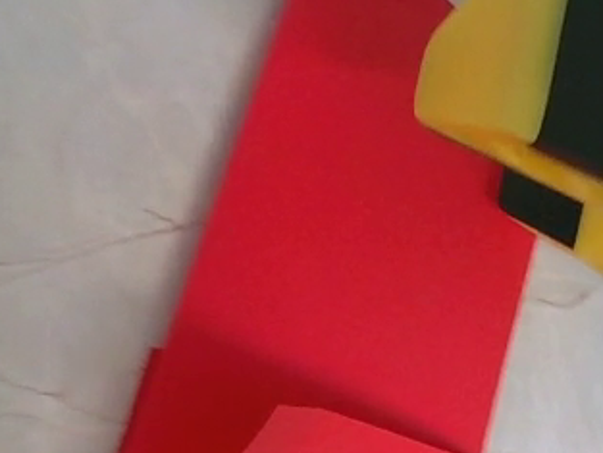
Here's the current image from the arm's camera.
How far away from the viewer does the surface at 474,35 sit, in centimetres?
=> 11.9cm.
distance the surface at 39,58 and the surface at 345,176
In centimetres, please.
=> 6.9cm
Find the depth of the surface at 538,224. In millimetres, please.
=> 185mm.
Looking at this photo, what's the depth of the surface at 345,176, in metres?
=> I'd estimate 0.172m.
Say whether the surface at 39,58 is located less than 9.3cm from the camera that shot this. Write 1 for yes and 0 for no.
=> 0
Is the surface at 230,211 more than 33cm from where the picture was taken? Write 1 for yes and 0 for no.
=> 0
